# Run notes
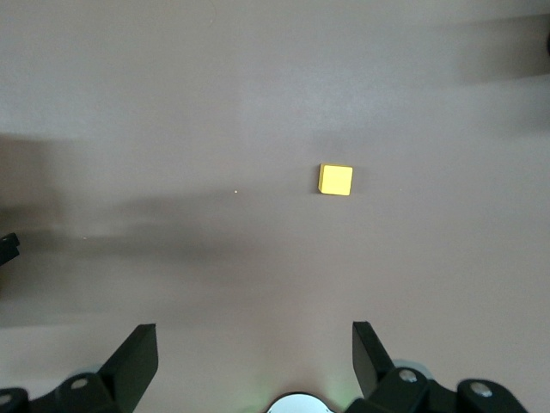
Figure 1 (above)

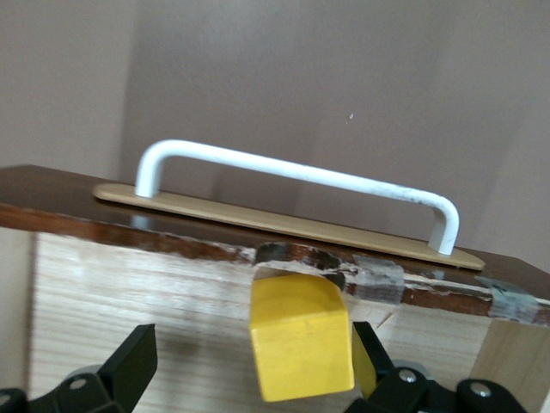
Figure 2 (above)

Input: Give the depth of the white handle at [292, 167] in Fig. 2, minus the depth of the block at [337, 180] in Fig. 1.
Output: -419 mm
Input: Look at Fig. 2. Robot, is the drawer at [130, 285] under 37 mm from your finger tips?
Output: No
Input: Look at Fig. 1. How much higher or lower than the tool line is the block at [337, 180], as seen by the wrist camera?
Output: Up 59 mm
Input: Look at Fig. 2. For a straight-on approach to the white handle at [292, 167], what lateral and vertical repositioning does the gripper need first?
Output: Right 18 mm; up 79 mm
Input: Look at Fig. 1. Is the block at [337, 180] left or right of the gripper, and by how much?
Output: Right 119 mm
